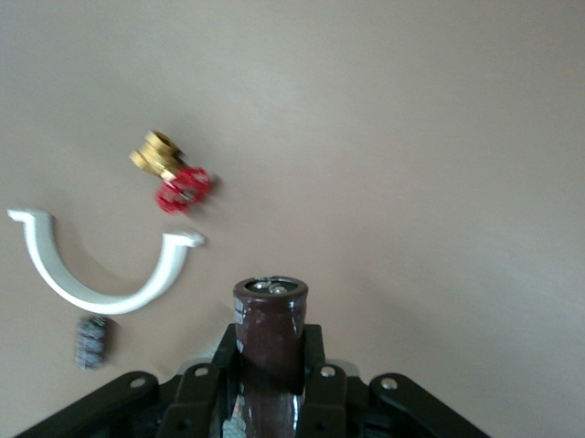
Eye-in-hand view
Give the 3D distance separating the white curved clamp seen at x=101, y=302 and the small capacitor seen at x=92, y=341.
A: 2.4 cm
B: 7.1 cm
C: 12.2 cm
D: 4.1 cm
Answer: D
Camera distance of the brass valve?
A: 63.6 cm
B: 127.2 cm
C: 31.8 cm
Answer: C
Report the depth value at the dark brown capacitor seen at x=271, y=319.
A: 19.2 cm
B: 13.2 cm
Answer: B
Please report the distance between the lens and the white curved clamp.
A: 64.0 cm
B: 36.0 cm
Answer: B
